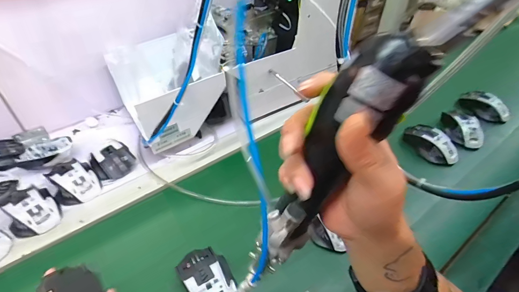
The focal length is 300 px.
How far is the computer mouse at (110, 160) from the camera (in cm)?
59.6
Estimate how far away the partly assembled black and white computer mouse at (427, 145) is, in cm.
67.7
